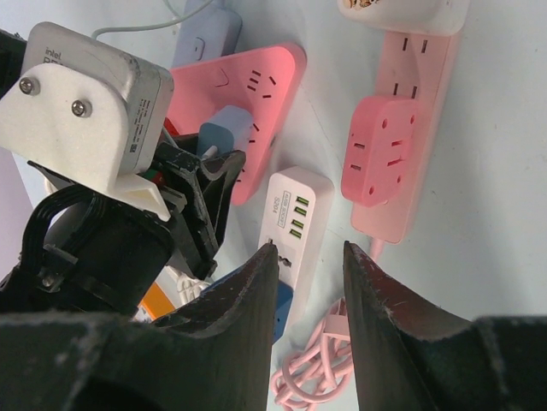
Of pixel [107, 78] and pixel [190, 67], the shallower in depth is pixel [107, 78].
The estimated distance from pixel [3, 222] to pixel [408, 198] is 82 centimeters.
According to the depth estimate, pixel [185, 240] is 20 centimeters from the camera.
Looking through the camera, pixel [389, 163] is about 22 centimeters away.
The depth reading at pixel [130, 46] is 44 centimeters.
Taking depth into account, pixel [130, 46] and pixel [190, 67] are 18 centimeters apart.
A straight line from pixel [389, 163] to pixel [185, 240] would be 13 centimeters long.
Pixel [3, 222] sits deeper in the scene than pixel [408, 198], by 53 centimeters.
